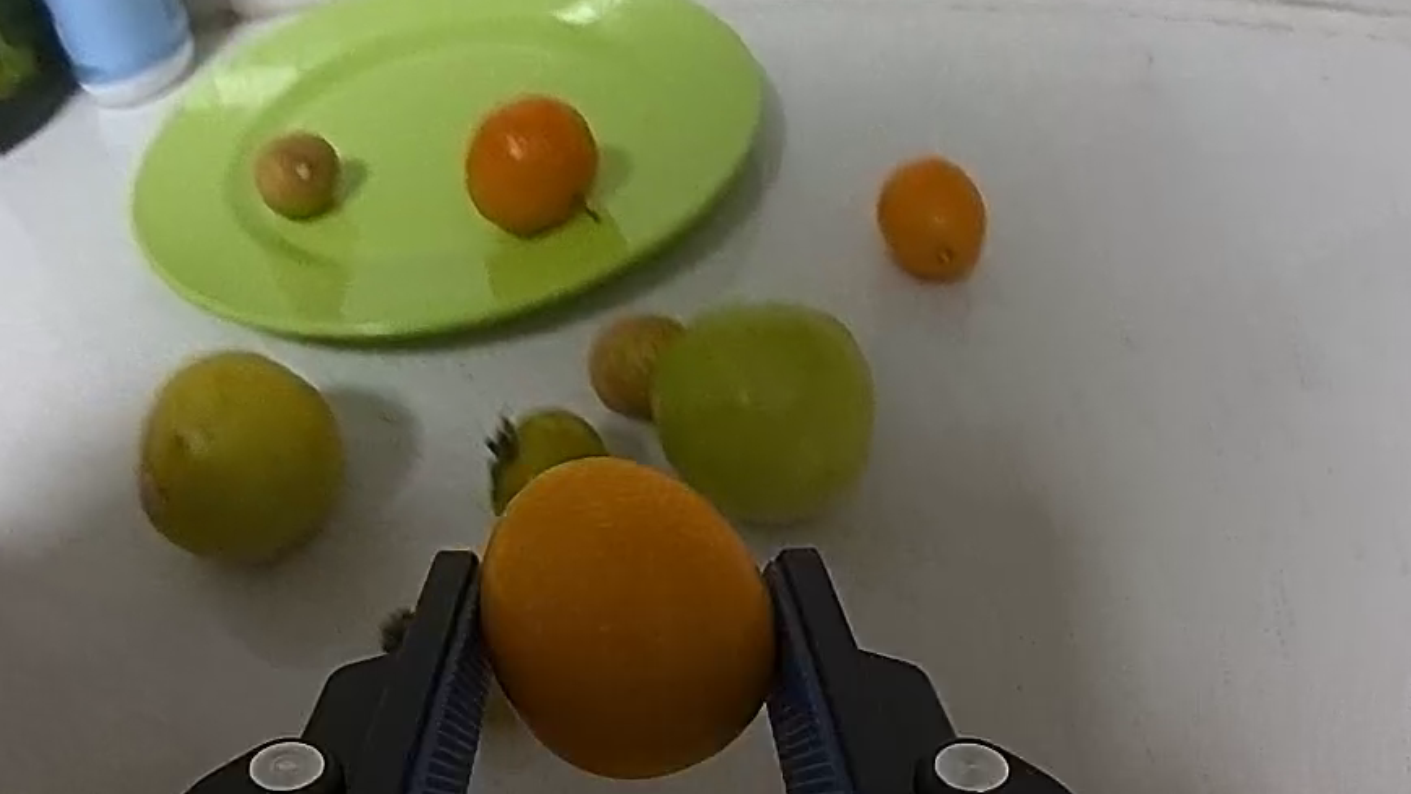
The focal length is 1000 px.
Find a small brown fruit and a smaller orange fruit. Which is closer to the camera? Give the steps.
Small brown fruit: pixel (299, 169), depth ≈ 30.5 cm
Smaller orange fruit: pixel (931, 207), depth ≈ 26.7 cm
Compare the depths: 26.7 < 30.5
Answer: smaller orange fruit
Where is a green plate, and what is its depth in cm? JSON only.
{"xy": [398, 73], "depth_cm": 38.1}
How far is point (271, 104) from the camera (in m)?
0.36
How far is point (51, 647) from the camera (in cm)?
21.0
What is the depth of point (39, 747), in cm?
19.0
